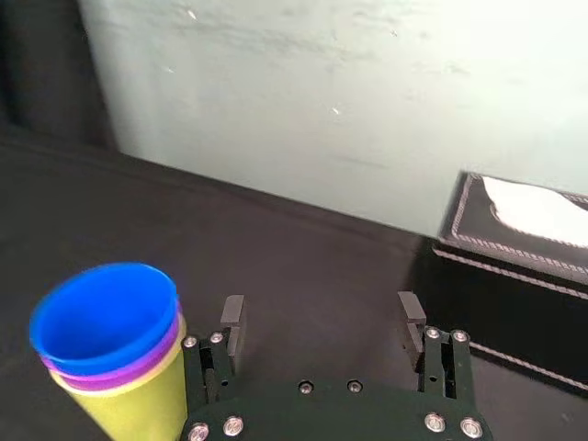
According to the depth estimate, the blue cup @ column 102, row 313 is 20.3cm from the camera.
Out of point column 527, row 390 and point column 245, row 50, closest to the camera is point column 527, row 390.
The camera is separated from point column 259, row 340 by 28.8cm.
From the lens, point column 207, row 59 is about 73.6cm away.
